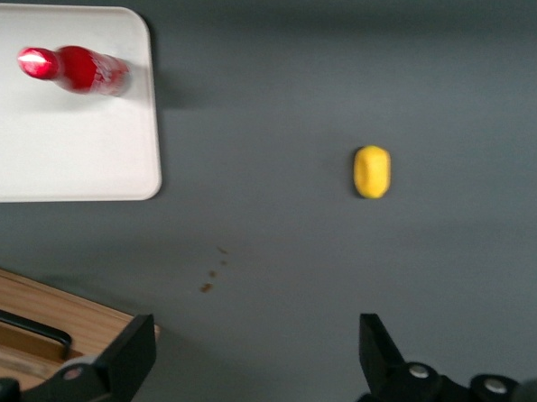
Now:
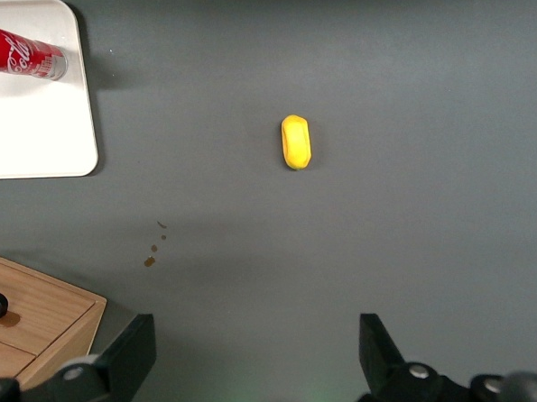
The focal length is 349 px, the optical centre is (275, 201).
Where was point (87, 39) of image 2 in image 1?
[157, 53]
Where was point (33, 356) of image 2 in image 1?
hidden
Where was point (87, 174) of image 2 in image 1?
[147, 198]
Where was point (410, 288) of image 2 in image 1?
[459, 311]
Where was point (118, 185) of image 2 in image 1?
[179, 209]
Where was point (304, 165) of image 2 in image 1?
[380, 195]
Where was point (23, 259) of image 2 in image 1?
[67, 285]
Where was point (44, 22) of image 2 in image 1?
[110, 32]
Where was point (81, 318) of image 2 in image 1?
hidden
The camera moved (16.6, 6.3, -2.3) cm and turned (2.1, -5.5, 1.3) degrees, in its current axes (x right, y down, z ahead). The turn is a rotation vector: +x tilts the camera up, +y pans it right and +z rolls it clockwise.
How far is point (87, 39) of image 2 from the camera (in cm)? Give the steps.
Match in image 1: (157, 53)
Lens distortion: small
Corrected for the turn = (157, 53) rotated by (-2.1, 5.5, -1.3) degrees = (192, 74)
Shift in x = 192 - 87 = 105 px
Pixels from centre = 192 - 275 = -83 px
Depth = (focal length * move right - pixels from centre * move ahead) / shift = (349 * 16.6 - (-83) * (-2.3)) / 105 = (5793.4 - 190.9) / 105 = 5602.5 / 105 = 53.4 cm
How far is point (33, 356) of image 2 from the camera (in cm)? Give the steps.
Match in image 1: hidden, so can't triangulate
Depth ~ 46.5 cm
